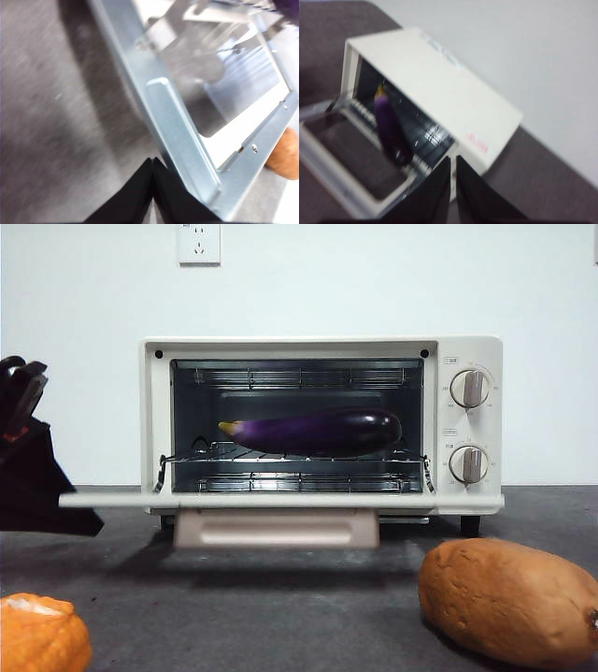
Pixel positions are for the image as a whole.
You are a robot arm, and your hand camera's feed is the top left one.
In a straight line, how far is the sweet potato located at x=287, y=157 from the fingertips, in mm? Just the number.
241
